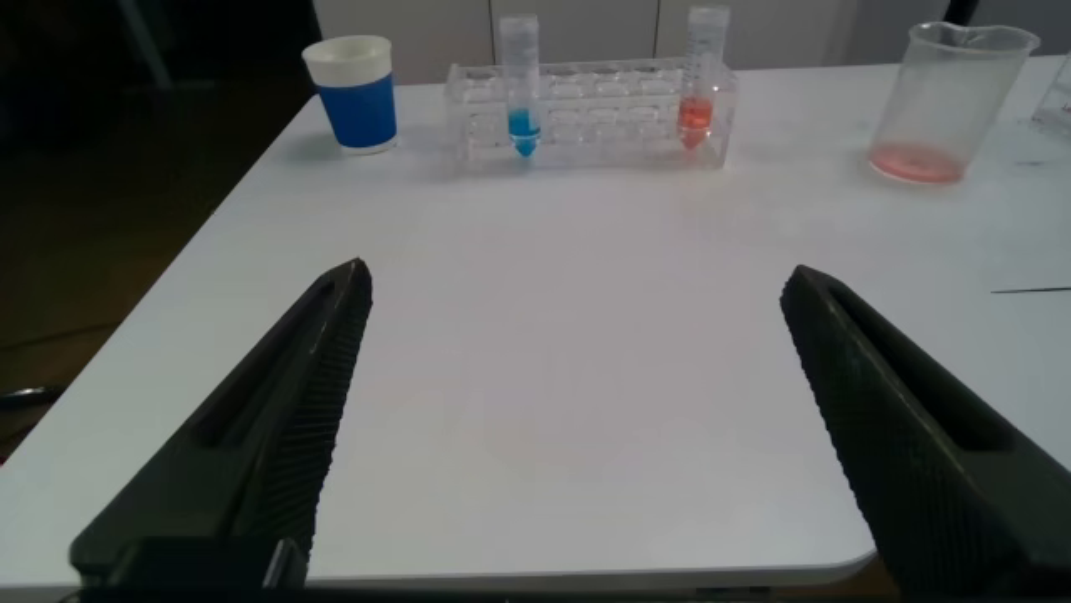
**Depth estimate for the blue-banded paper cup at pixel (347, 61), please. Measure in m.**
Roughly 0.457 metres.

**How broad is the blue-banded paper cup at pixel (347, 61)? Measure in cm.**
Roughly 6.2 centimetres.

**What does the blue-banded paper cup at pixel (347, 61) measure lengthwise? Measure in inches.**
Roughly 4.1 inches.

